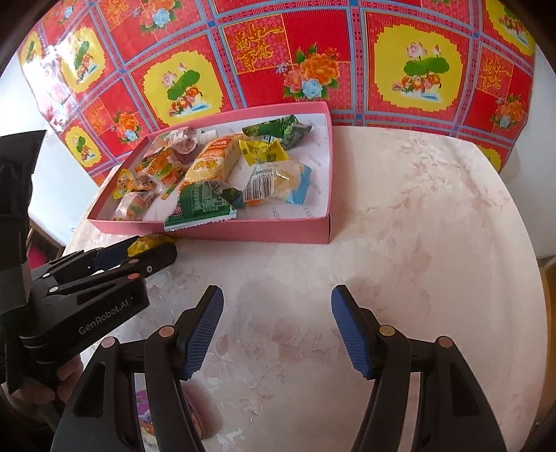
The spot at column 252, row 414 appears at a camera distance of 9.3 centimetres.
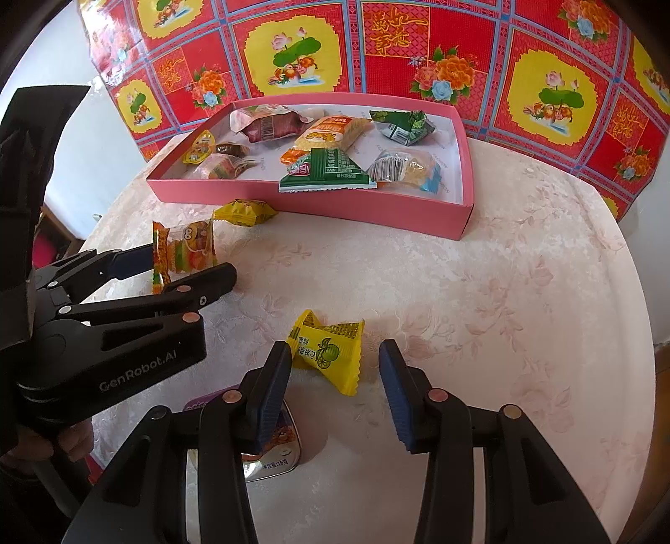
The spot at column 407, row 120 appears at a camera distance of 19.0 centimetres.
